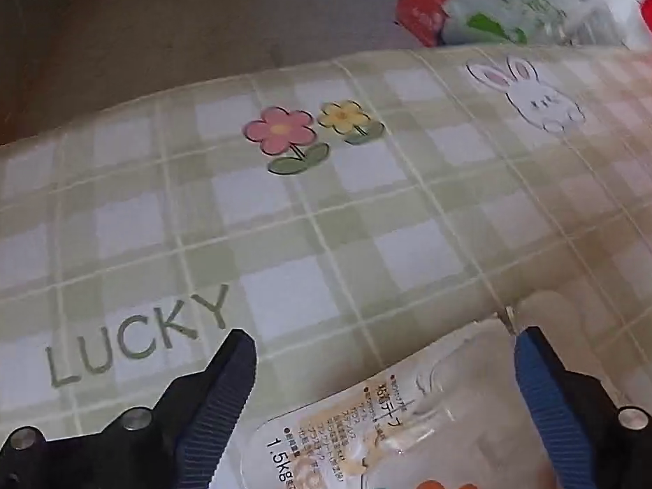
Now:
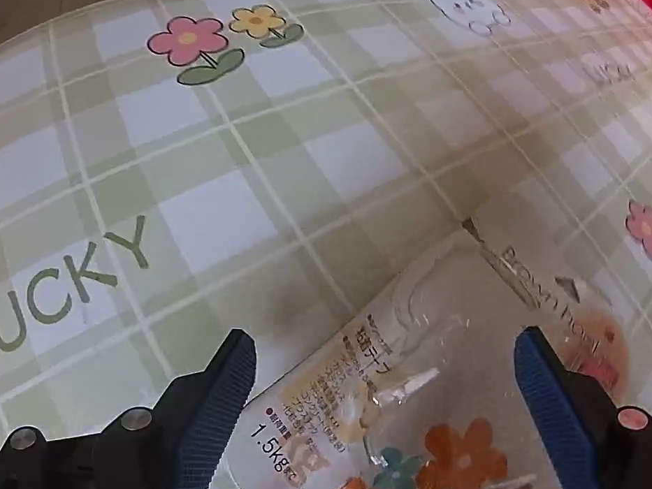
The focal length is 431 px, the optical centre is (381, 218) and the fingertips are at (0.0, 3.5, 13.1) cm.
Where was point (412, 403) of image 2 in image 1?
[411, 456]
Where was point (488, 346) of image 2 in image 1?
[491, 422]
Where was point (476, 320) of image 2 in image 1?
[486, 397]
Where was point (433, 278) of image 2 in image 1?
[458, 355]
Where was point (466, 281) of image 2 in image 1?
[488, 363]
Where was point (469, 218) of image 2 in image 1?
[507, 309]
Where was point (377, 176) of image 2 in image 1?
[435, 272]
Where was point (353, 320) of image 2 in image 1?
[377, 376]
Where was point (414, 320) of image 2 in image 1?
[431, 387]
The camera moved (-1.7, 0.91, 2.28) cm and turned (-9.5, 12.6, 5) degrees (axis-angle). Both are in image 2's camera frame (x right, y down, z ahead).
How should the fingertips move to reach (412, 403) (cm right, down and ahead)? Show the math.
Match in image 1: (411, 456)
Lens distortion: too large to triangulate
Depth ≈ 13.1 cm
Right of the camera ≈ 1.0 cm
Down from the camera ≈ 6.0 cm
Offset = (right, down, depth) − fingertips = (1.0, 6.0, 13.1) − (0.0, 3.5, 13.1) = (1.0, 2.5, 0.0) cm
Between the fingers? no
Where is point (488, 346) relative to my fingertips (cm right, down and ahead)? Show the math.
Match in image 1: (491, 422)
Lens distortion: too large to triangulate
Depth ≈ 14.8 cm
Right of the camera ≈ 3.8 cm
Down from the camera ≈ 4.6 cm
Offset = (right, down, depth) − fingertips = (3.8, 4.6, 14.8) − (0.0, 3.5, 13.1) = (3.8, 1.1, 1.7) cm
Between the fingers? maybe
